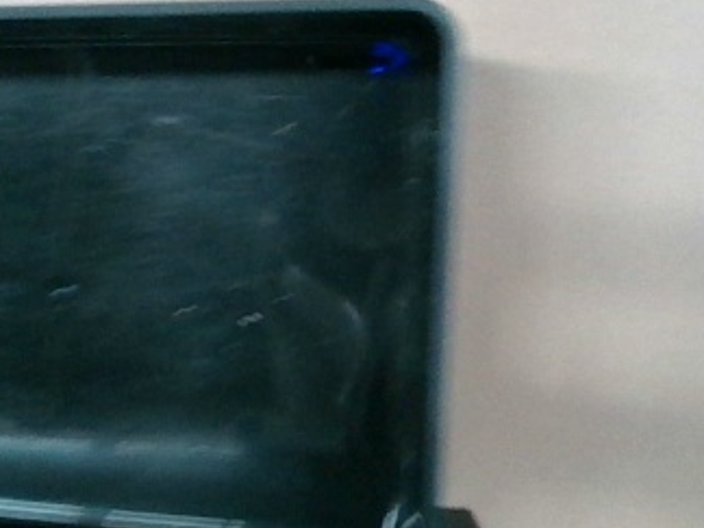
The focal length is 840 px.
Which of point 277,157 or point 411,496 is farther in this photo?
point 411,496

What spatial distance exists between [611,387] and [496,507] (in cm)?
7.2

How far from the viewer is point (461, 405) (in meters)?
0.37

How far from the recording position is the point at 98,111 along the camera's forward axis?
1.084ft

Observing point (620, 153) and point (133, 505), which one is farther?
point (133, 505)

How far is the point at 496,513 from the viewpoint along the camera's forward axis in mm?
380

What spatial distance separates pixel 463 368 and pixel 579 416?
52 mm

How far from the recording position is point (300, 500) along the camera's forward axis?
0.36m

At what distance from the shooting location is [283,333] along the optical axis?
35.1 cm

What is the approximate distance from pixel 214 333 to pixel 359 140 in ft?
0.33

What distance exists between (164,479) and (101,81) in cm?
17.3

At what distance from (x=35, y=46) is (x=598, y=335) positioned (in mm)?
257

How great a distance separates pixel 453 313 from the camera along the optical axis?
359mm

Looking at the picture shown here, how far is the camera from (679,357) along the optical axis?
1.176 ft

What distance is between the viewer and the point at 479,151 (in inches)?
13.43

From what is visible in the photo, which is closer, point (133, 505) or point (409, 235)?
point (409, 235)

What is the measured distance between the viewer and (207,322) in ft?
1.15

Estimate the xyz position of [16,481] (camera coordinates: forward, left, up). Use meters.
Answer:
(0.368, 0.151, -0.098)

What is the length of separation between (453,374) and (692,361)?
9.5cm

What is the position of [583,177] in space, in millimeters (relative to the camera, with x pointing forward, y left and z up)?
(342, -90, 35)

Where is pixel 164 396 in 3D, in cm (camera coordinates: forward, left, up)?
(35.9, 8.1, -5.7)
